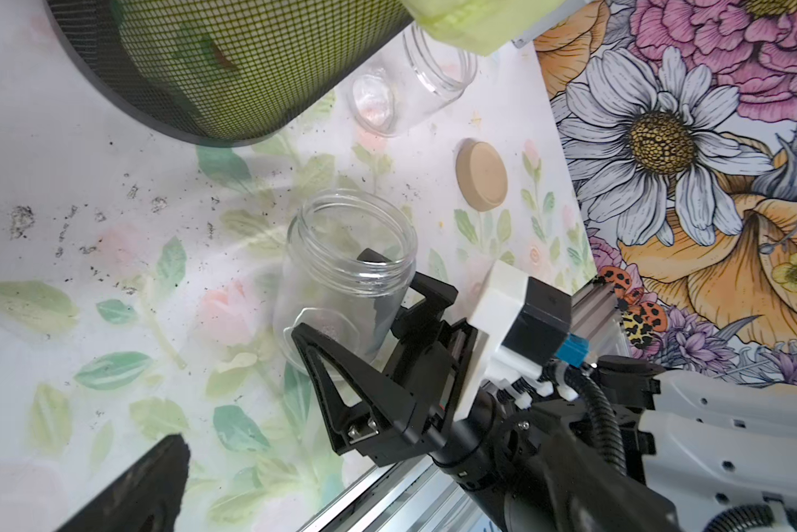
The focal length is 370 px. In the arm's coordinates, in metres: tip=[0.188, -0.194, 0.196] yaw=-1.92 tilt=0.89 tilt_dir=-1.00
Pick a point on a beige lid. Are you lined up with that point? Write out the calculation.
Beige lid: at (479, 166)
Going straight down, the gripper lands at: (200, 377)
Gap right in the picture ≈ 0.306 m
Gap up in the picture ≈ 0.216 m
Picture right, in the arm's axes = (cos(yaw), sin(yaw)) = (cos(-1.92), sin(-1.92)) = (-0.342, -0.940)
Picture up, in the arm's axes = (-sin(yaw), cos(yaw)) = (0.940, -0.342)
Move = gap right * picture right + gap up * picture up = 0.306 * (-0.342, -0.940) + 0.216 * (0.940, -0.342) = (0.098, -0.362) m
Target = tip + move = (0.188, -0.194) + (0.098, -0.362) = (0.286, -0.556) m
Length of the move = sqrt(0.098^2 + (-0.362)^2) = 0.375 m
Lined up (within 0.02 m)? 0.375 >= 0.02, so no
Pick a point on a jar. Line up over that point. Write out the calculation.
Jar: at (367, 289)
Going straight down, the gripper lands at: (200, 377)
Gap right in the picture ≈ 0.070 m
Gap up in the picture ≈ 0.052 m
Picture right, in the arm's axes = (cos(yaw), sin(yaw)) = (cos(-1.92), sin(-1.92)) = (-0.342, -0.940)
Picture up, in the arm's axes = (-sin(yaw), cos(yaw)) = (0.940, -0.342)
Move = gap right * picture right + gap up * picture up = 0.070 * (-0.342, -0.940) + 0.052 * (0.940, -0.342) = (0.025, -0.084) m
Target = tip + move = (0.188, -0.194) + (0.025, -0.084) = (0.213, -0.278) m
Length of the move = sqrt(0.025^2 + (-0.084)^2) = 0.088 m
Lined up already (within 0.02 m)? 0.088 >= 0.02, so no
